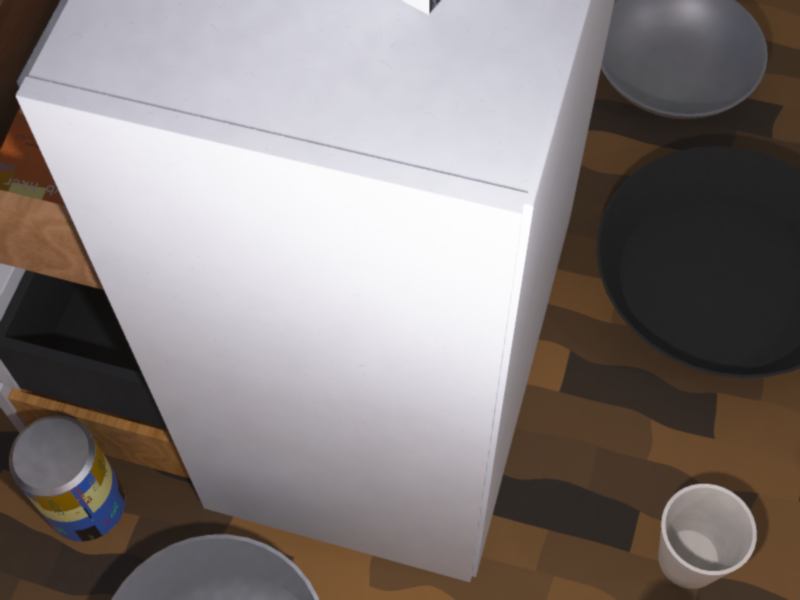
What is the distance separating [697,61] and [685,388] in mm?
366

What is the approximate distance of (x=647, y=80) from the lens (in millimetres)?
1269

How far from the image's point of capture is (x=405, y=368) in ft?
2.296

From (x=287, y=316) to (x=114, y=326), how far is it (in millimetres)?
363

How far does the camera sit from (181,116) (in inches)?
21.90

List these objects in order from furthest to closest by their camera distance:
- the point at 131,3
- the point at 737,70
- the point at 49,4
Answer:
1. the point at 737,70
2. the point at 49,4
3. the point at 131,3

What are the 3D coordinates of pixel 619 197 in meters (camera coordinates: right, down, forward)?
(0.203, -0.095, 1.159)

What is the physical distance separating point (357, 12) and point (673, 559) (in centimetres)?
56.0

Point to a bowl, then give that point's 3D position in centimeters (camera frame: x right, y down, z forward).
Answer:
[684,55], at (29.1, -25.0, 128.3)

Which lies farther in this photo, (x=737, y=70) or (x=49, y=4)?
(x=737, y=70)

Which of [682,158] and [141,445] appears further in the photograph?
[682,158]

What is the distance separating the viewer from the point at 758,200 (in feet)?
3.922

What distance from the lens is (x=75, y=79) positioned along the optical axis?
1.861ft

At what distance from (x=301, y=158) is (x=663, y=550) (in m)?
0.572

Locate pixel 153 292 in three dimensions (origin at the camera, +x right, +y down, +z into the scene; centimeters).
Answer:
(-13.9, -0.4, 70.7)

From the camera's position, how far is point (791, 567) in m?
1.035

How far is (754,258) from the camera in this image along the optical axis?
3.836 feet

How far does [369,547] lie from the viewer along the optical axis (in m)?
1.026
